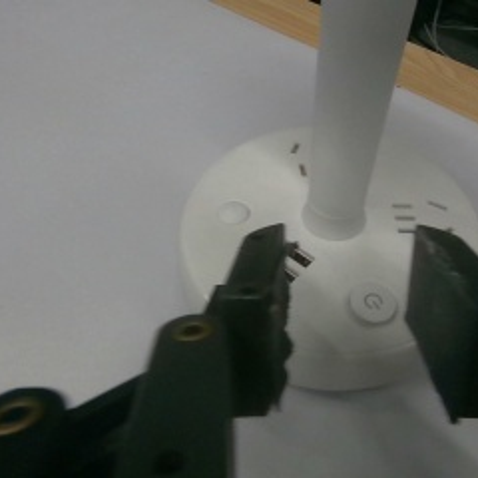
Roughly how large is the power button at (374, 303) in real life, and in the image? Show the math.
Physical size ≈ 1.5 cm
Edge pixels: (351, 303), (397, 303)
Size in the image = 397 - 351 = 46 px
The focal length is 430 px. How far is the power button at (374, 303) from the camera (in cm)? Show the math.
Depth = focal length * physical size / size in the image = 430 * 1.5 / 46 = 14.0 cm
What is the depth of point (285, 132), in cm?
19.5
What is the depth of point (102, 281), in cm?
17.6
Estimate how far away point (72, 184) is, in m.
0.21
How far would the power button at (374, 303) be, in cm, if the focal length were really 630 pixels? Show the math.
Depth = focal length * physical size / size in the image = 630 * 1.5 / 46 = 20.5 cm
